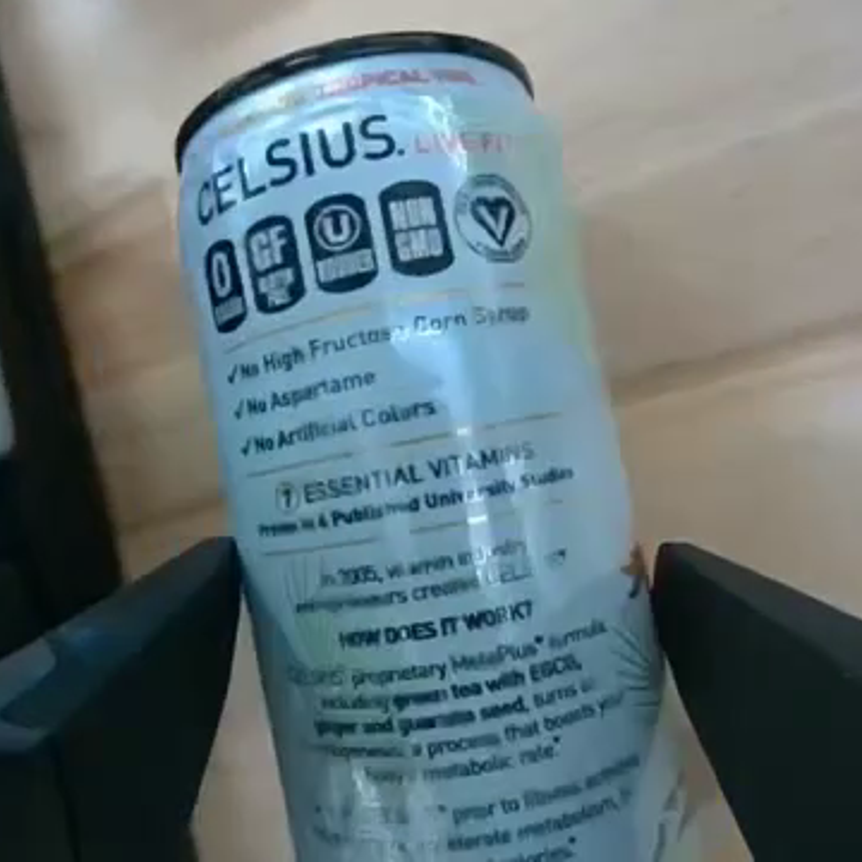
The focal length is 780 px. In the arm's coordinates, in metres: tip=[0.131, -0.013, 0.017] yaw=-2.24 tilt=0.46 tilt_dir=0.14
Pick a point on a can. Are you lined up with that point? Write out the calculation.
Can: pixel (422, 451)
Where the gripper would land: (449, 573)
Offset right in the picture ≈ 0.004 m
Offset up in the picture ≈ 0.018 m
Picture right, in the arm's axes = (cos(yaw), sin(yaw)) = (cos(-2.24), sin(-2.24)) = (-0.620, -0.784)
Picture up, in the arm's axes = (-sin(yaw), cos(yaw)) = (0.784, -0.620)
Move = offset right × picture right + offset up × picture up = 0.004 × (-0.620, -0.784) + 0.018 × (0.784, -0.620) = (0.012, -0.014) m
Target = tip + move = (0.131, -0.013) + (0.012, -0.014) = (0.143, -0.027) m
Distance to move = √(0.012² + (-0.014)²) = 0.018 m
Lined up (within 0.02 m)? 0.018 < 0.02, so yes
